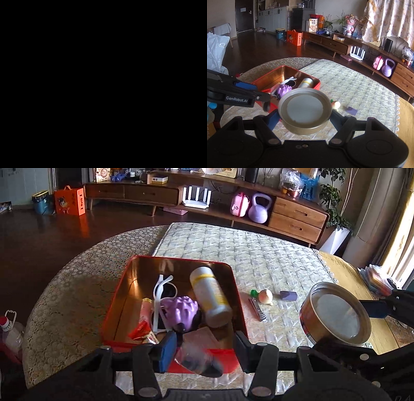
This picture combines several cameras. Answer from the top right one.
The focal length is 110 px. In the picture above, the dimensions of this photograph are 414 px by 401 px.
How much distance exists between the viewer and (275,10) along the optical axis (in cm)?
261.2

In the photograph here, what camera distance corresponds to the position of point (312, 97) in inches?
5.94

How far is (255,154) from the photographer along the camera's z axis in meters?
0.040

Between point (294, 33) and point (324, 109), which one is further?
point (294, 33)

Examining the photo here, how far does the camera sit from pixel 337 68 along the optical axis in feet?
1.865

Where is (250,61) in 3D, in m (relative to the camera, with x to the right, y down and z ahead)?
(-1.045, -0.402, 1.639)

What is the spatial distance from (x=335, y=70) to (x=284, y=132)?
1.352ft

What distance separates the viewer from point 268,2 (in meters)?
2.934

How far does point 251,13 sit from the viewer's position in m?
3.851

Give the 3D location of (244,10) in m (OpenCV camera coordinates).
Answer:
(-3.169, -3.655, 3.526)

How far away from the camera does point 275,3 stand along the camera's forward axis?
2924 mm

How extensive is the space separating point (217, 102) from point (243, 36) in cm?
440.3

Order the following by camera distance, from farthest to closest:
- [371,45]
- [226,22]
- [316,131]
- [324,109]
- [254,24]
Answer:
[254,24] > [226,22] > [371,45] > [324,109] > [316,131]

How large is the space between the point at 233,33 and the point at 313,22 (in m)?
3.167

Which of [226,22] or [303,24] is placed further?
[226,22]

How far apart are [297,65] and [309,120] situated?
0.495 meters

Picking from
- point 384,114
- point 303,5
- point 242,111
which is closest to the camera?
point 242,111

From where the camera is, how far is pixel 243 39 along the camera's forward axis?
110.81 inches

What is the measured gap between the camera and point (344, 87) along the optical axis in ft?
1.514

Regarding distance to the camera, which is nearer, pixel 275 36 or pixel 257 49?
pixel 257 49

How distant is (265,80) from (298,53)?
1709mm

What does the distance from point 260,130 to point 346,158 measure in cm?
5.9

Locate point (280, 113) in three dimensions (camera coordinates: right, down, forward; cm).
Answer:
(-3.6, 3.5, 12.0)
